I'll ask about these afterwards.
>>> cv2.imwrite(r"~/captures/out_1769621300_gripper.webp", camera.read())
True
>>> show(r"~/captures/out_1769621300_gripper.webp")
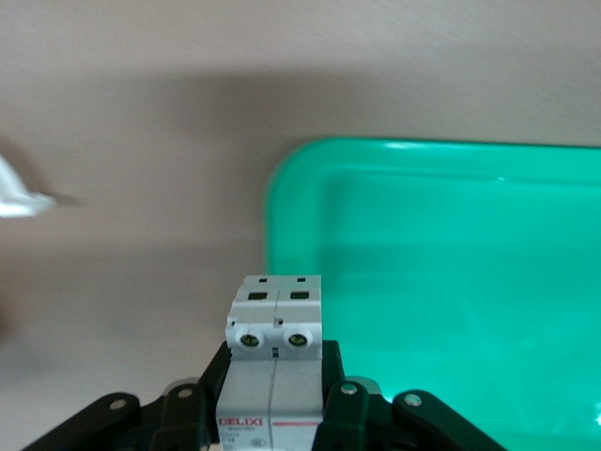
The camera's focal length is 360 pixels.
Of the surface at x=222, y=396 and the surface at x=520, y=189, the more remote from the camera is the surface at x=520, y=189.
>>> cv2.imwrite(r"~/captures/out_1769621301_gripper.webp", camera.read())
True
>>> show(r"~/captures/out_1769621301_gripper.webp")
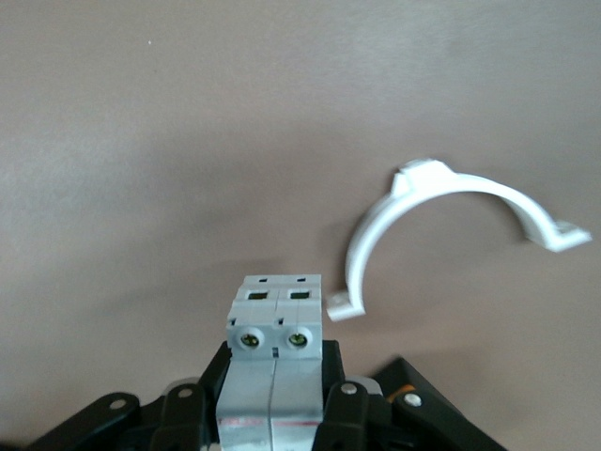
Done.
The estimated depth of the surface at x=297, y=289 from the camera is 0.159 m.
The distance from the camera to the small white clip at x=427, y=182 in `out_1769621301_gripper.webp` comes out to 0.197 m.
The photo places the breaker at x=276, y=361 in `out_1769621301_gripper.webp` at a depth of 0.136 m.
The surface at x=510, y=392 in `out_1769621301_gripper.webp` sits 0.255 m from the camera.
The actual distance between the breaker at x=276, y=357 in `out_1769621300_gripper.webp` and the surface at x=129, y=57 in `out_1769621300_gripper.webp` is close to 0.165 m.
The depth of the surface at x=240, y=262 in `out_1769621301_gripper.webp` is 0.228 m.
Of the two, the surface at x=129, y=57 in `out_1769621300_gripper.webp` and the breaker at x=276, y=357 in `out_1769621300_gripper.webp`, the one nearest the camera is the breaker at x=276, y=357 in `out_1769621300_gripper.webp`.
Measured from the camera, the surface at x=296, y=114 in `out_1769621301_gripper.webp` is 0.200 m away.
